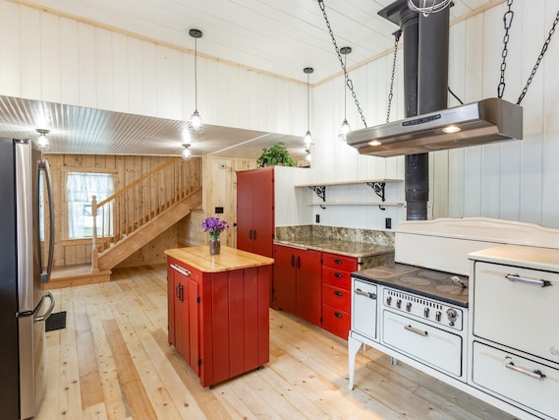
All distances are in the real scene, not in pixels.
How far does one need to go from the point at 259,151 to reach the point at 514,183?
4177mm

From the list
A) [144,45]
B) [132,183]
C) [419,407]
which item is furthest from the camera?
[132,183]

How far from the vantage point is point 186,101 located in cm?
343

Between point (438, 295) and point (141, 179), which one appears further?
point (141, 179)

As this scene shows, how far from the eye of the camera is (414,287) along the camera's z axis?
76.9 inches

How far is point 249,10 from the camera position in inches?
104

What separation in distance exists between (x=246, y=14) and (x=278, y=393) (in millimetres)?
3132

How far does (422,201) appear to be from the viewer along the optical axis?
259 cm

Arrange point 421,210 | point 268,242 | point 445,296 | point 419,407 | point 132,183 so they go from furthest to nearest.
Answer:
1. point 132,183
2. point 268,242
3. point 421,210
4. point 419,407
5. point 445,296

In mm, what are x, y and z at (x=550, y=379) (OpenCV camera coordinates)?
(1263, 787, 1406)

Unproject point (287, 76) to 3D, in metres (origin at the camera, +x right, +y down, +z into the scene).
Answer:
(0.11, -1.78, 4.08)

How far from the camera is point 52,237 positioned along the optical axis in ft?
7.47

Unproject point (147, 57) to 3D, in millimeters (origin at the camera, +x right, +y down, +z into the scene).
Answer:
(-1353, -1567, 3169)

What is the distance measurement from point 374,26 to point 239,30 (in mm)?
1282

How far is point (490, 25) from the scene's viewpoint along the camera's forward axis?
8.29ft

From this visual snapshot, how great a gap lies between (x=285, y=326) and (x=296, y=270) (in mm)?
653

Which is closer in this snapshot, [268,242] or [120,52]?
[120,52]

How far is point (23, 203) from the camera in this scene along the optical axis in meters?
1.97

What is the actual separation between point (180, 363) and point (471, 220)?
8.76 ft

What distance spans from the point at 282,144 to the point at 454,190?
7.91 ft

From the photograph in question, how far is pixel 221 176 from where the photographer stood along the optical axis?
619 centimetres

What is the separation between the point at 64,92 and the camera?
282 centimetres

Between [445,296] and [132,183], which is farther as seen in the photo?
[132,183]
